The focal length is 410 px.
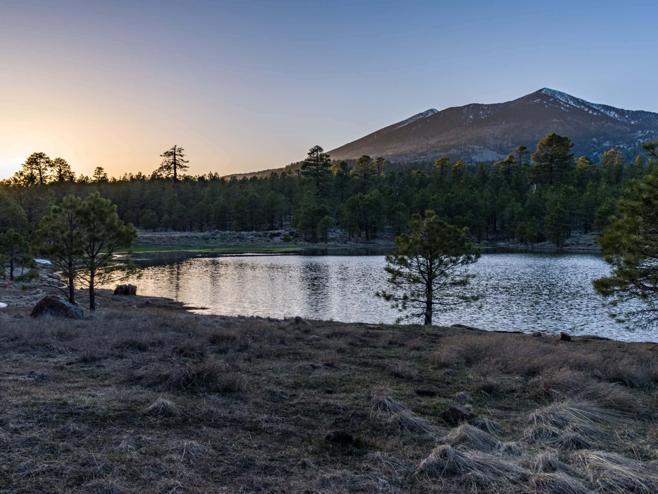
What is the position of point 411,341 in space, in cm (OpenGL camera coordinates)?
(303, -348, -1505)

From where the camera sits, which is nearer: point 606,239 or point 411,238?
point 606,239

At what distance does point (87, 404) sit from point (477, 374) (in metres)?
8.35

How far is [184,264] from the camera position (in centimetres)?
5800

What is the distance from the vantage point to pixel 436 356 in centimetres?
1154

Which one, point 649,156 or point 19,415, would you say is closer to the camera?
point 19,415

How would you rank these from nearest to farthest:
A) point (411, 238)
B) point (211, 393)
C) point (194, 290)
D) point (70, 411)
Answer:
point (70, 411) → point (211, 393) → point (411, 238) → point (194, 290)

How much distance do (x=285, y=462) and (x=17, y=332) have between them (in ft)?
34.9

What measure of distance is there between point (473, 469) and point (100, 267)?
2203cm

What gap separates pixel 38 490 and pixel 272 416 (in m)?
3.33

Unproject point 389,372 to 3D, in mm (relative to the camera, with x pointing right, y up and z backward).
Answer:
(1518, -3148, -10273)

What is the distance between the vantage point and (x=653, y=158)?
15789 mm

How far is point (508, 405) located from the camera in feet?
26.3

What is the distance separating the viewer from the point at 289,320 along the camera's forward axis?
65.9 feet

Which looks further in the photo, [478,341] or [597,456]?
[478,341]

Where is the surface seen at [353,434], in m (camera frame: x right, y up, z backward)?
(0.39, -2.93, -6.40)

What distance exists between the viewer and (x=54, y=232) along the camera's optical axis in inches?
818

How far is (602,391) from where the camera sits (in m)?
8.24

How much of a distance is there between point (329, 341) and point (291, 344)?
1384mm

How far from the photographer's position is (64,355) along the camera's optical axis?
410 inches

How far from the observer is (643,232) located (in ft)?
49.0

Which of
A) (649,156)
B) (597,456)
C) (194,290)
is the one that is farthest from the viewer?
(194,290)

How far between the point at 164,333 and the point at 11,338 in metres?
3.98
